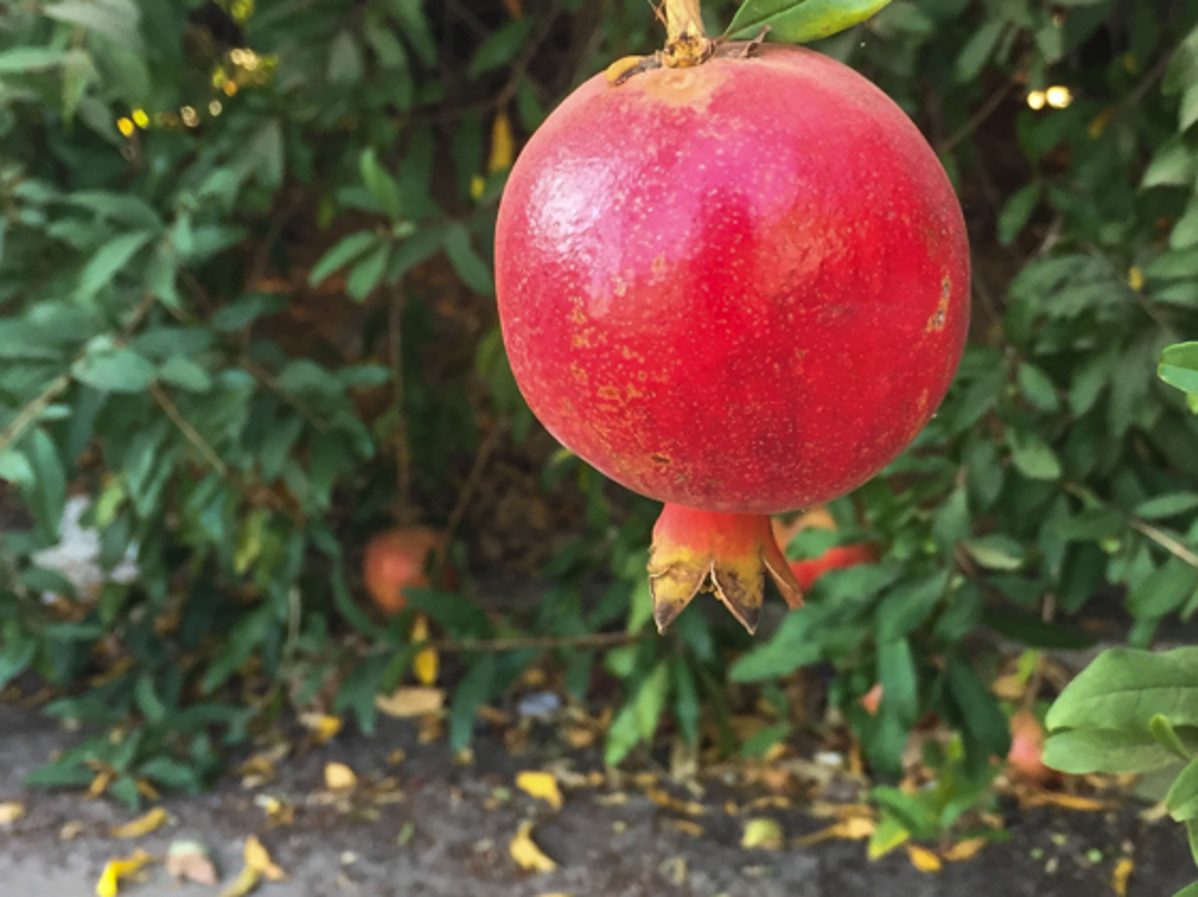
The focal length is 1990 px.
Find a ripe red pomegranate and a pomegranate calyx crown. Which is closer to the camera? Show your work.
Ripe red pomegranate: pixel (731, 295), depth: about 31.2 cm
Pomegranate calyx crown: pixel (716, 562), depth: about 35.9 cm
Comparison: 31.2 < 35.9
Closer to the camera: ripe red pomegranate
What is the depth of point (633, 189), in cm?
31.6
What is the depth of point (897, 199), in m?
0.325
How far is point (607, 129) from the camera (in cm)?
32.3
